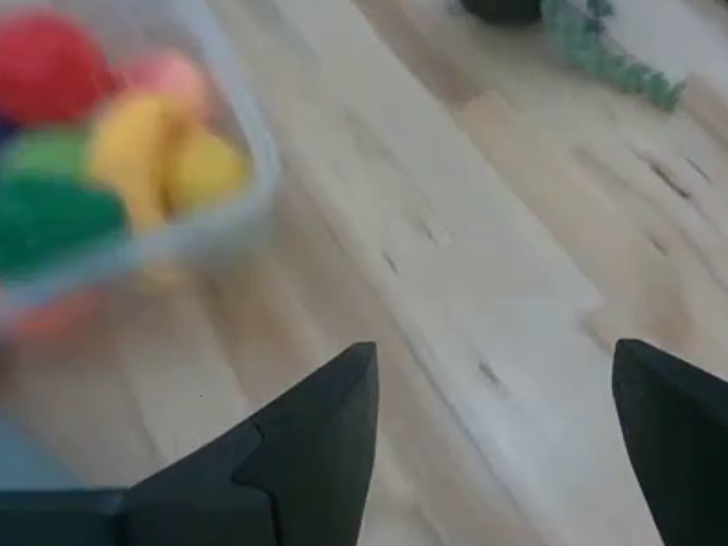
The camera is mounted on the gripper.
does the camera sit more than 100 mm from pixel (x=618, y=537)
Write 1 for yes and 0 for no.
1
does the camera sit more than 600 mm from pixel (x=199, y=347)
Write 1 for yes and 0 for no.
0
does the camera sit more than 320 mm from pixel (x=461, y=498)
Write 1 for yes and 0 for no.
0
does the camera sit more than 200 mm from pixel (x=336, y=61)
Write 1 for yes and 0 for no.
1
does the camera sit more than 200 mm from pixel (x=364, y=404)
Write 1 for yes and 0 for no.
0
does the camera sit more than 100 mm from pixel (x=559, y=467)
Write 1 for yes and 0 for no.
1
